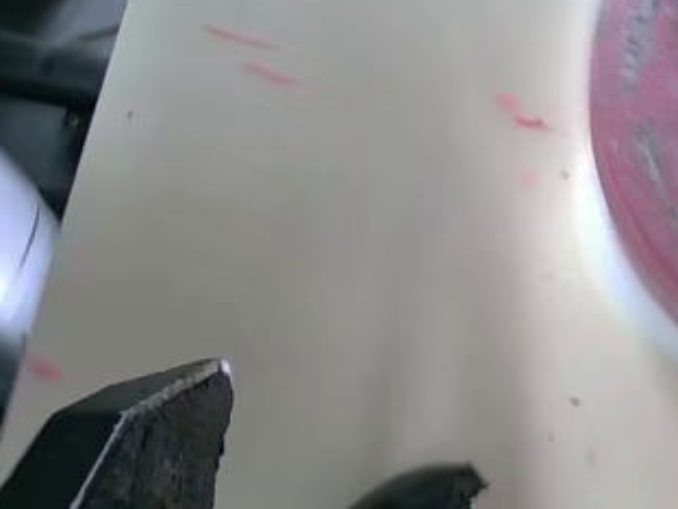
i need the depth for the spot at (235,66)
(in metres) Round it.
~0.27 m
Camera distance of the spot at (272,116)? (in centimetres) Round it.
~27 cm
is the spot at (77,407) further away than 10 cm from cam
no
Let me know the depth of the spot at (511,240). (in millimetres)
~266 mm
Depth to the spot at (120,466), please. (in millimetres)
~71 mm
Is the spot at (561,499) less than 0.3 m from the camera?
yes
